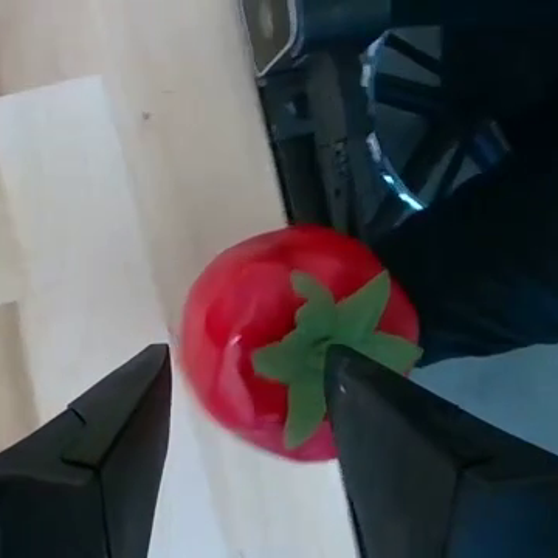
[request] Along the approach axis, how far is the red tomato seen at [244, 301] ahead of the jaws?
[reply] 2 centimeters
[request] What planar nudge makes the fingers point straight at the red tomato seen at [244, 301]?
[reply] left 0 centimeters, then up 1 centimeter
